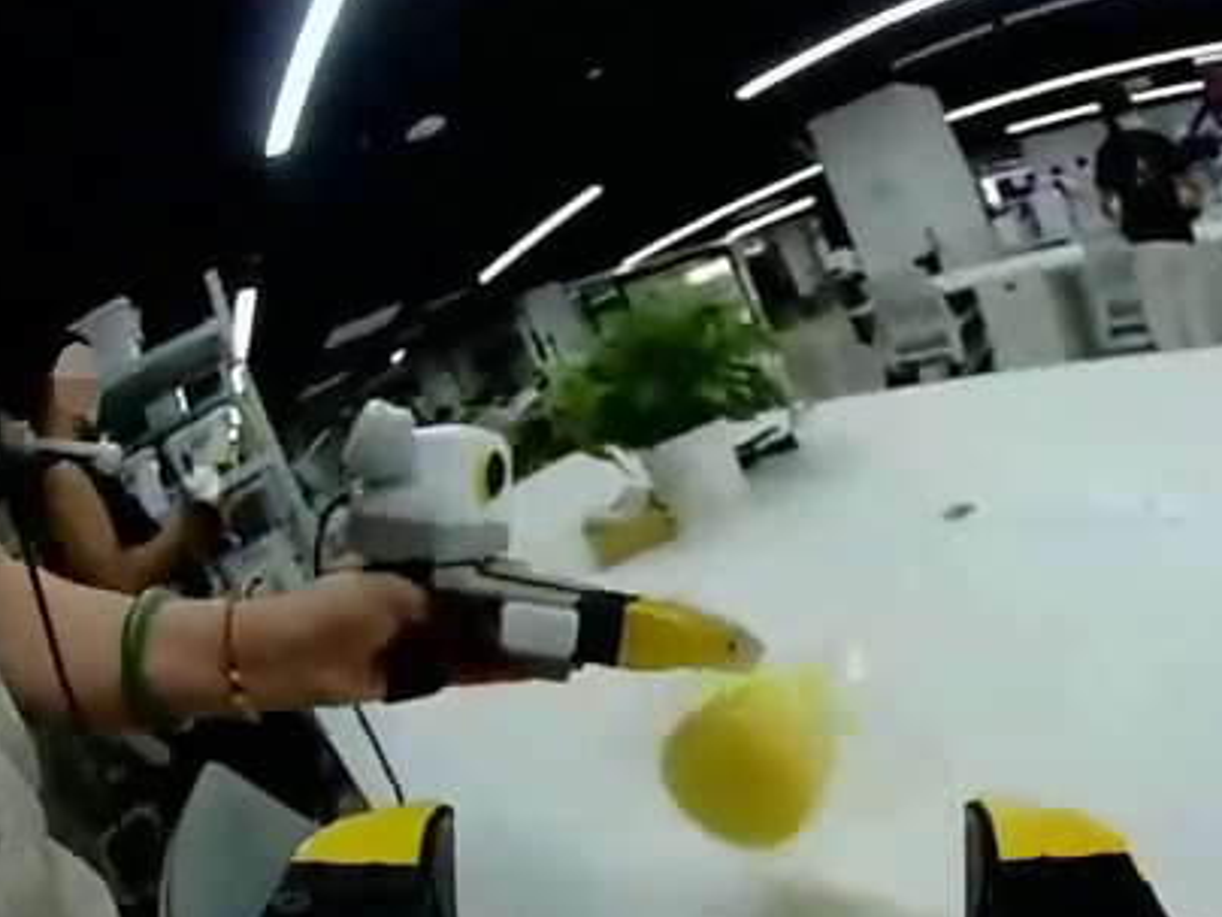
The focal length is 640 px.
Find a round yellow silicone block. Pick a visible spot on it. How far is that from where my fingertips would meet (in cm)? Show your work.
Where the fingertips would meet: pixel (760, 793), depth: about 12.8 cm
Round yellow silicone block: pixel (748, 755), depth: about 27.1 cm
Ahead = object depth - fingertip depth = 27.1 - 12.8 = 14.3 cm
Right of the fingertips: about 0.7 cm
Down from the fingertips: about 4.3 cm
Distance = sqrt(ahead^2 + right^2 + down^2) = sqrt(14.3^2 + 0.7^2 + 4.3^2) = 14.9 cm
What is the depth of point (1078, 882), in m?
0.064
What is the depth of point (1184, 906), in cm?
18.8
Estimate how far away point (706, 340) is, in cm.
89.8
